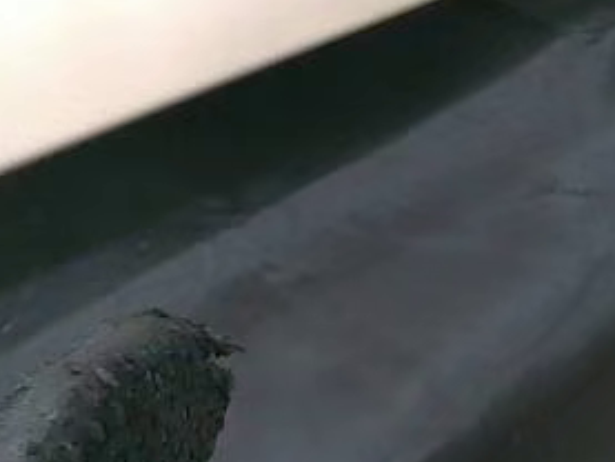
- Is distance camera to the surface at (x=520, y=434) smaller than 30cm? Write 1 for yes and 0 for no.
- 1
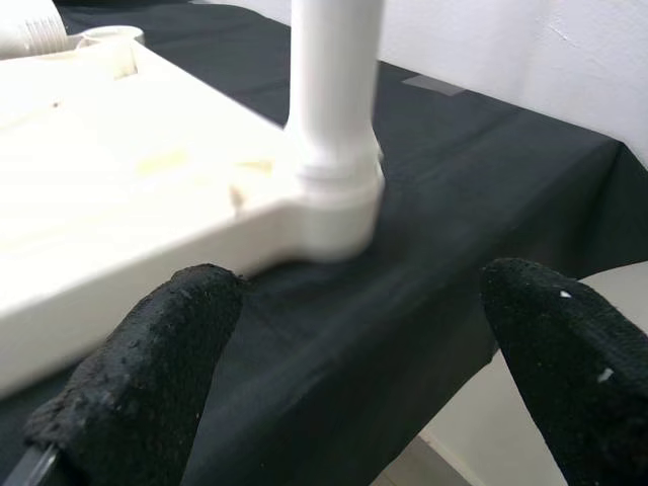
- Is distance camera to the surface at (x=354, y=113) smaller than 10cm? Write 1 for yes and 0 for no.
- 0
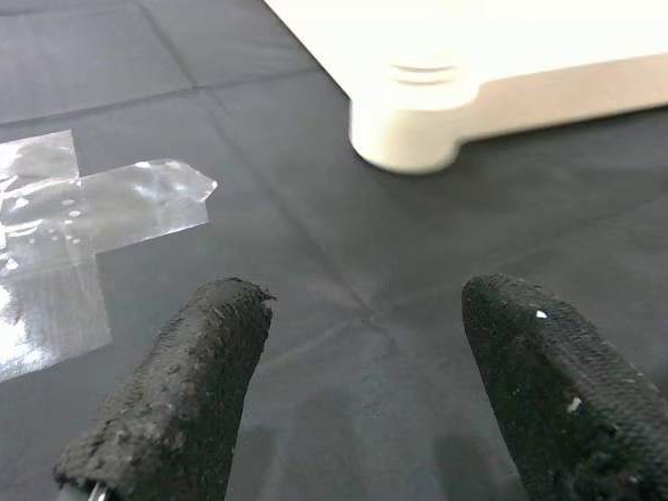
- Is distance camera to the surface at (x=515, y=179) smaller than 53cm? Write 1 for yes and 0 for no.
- 1
